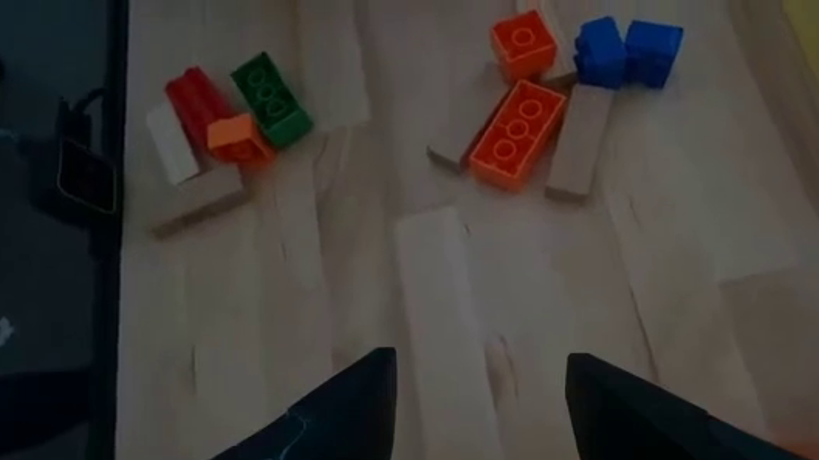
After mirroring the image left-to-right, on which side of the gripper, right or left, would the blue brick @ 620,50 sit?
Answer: left
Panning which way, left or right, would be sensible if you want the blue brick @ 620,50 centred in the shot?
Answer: right
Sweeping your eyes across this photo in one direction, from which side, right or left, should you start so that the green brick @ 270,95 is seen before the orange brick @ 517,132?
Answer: left
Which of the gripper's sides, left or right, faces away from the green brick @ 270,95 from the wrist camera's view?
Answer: right
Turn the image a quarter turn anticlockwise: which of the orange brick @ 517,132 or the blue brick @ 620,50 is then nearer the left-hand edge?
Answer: the blue brick
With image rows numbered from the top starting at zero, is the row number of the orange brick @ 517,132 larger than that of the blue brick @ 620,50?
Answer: yes
